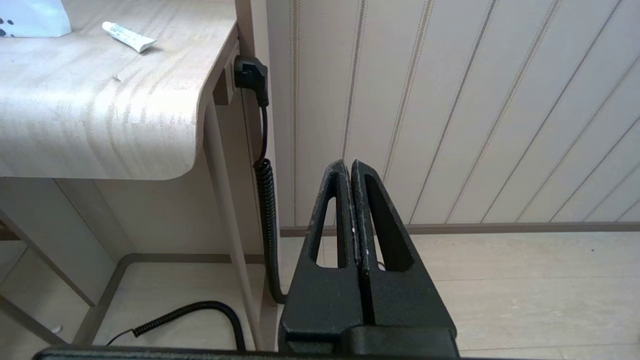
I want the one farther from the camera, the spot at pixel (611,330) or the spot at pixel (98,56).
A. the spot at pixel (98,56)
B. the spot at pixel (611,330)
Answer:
B
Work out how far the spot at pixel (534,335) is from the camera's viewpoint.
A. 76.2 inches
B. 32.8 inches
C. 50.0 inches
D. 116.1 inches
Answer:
B
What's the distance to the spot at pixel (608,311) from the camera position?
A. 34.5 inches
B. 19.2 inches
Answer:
A
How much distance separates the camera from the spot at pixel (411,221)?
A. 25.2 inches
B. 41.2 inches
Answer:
B
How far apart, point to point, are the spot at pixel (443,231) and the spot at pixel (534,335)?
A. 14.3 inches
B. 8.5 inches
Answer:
A
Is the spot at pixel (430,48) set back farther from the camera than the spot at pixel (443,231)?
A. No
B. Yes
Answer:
A
